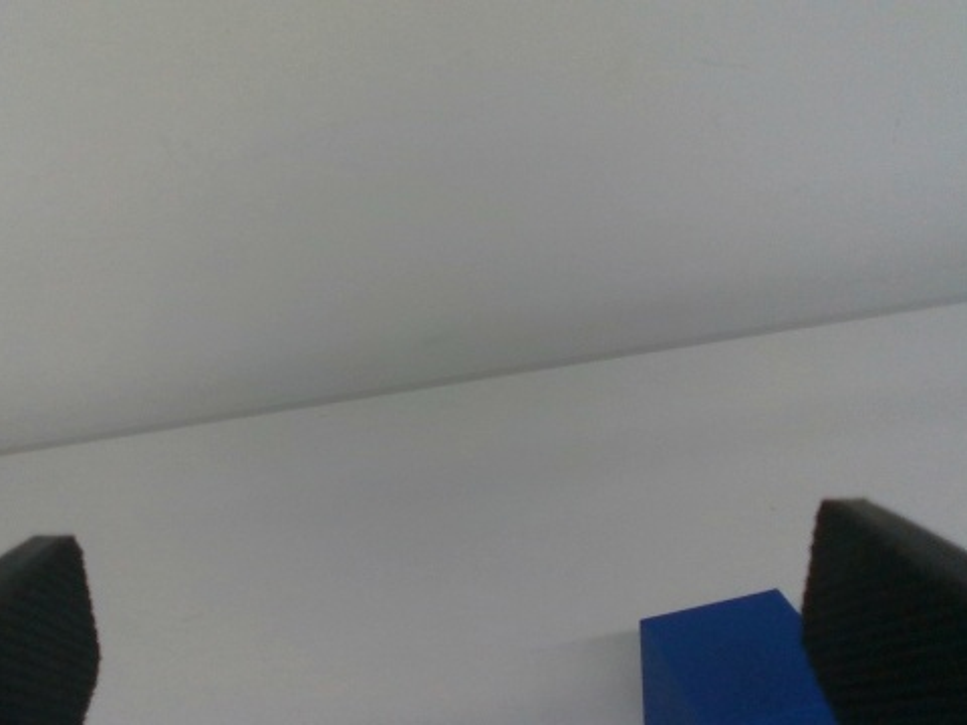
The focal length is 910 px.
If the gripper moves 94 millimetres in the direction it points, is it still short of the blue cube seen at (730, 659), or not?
yes

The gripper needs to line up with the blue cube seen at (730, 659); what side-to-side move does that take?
right by 0.092 metres

